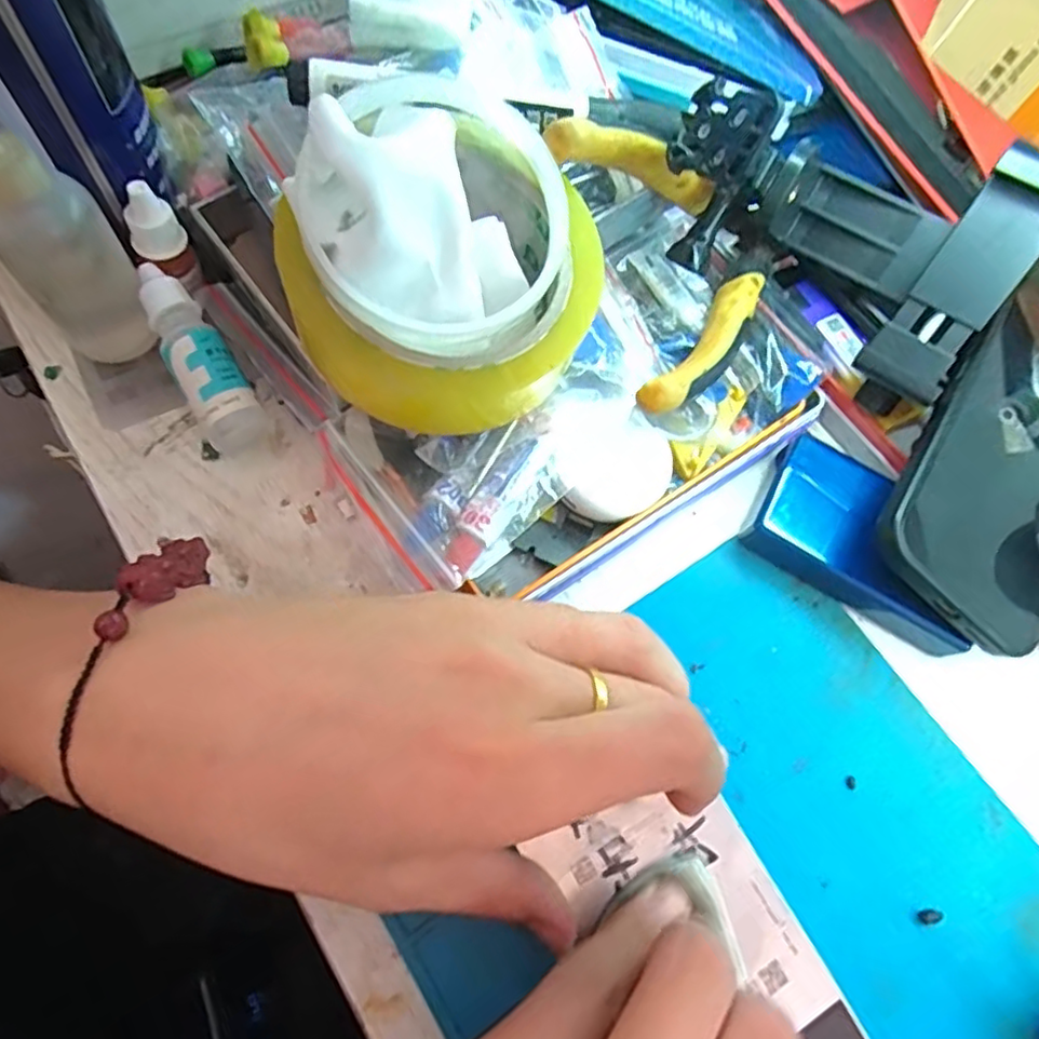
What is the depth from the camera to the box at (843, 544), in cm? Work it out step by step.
Opposite edges: (756, 518), (971, 644)
Physical size across the line of sight ≈ 9.6 cm
Apparent size = √((971 − 756)² + (644 − 518)²) = 249 px
Focal length ≈ 670 px
Depth = focal length × physical size ÷ apparent size = 670 × 9.6 ÷ 249 = 25.8 cm
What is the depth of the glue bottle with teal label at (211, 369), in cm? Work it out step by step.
Opposite edges: (147, 262), (248, 448)
Physical size across the line of sight ≈ 7.9 cm
Apparent size = √((248 − 147)² + (448 − 262)²) = 212 px
Depth = focal length × physical size ÷ apparent size = 670 × 7.9 ÷ 212 = 25.0 cm
